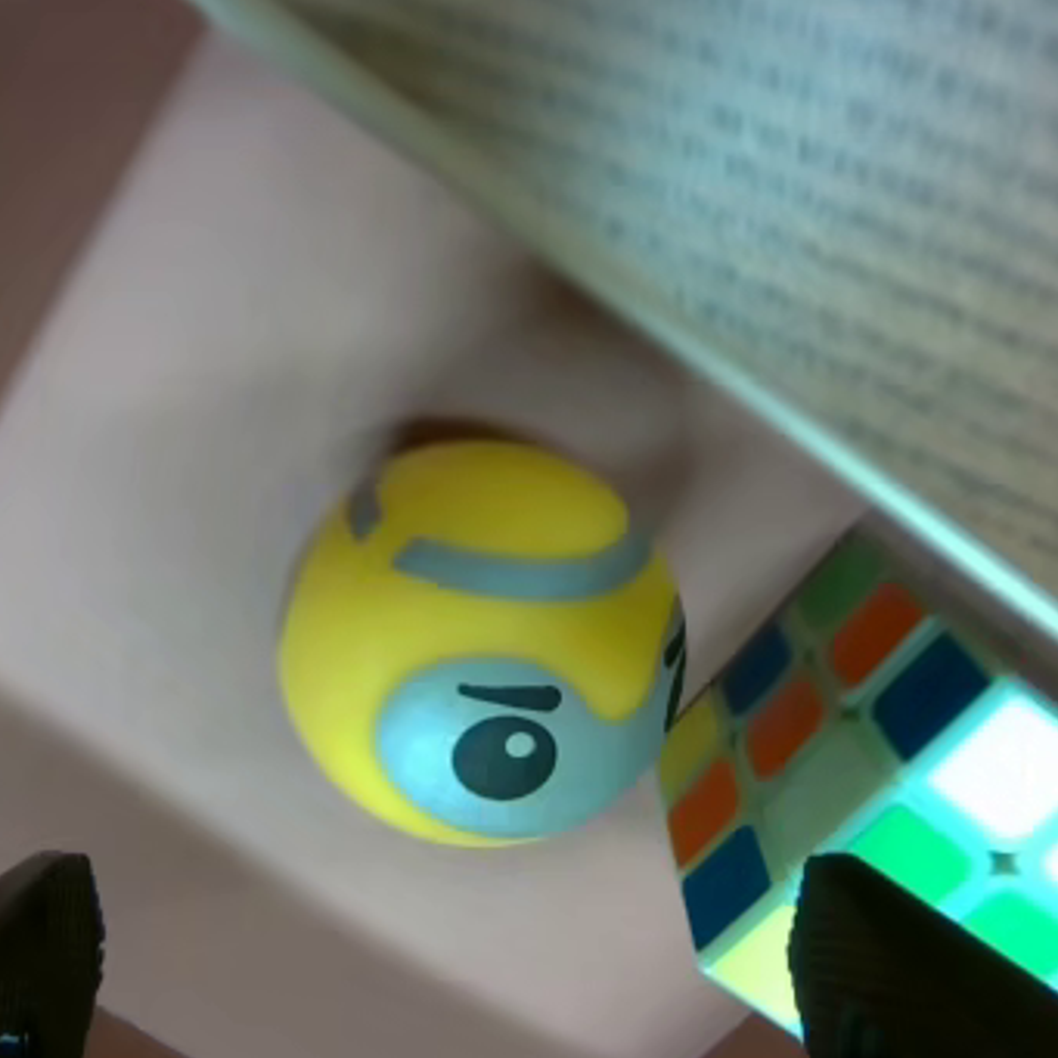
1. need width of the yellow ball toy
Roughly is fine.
About 5 centimetres.
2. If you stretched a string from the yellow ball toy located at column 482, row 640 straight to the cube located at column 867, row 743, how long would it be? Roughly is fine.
Roughly 5 centimetres.
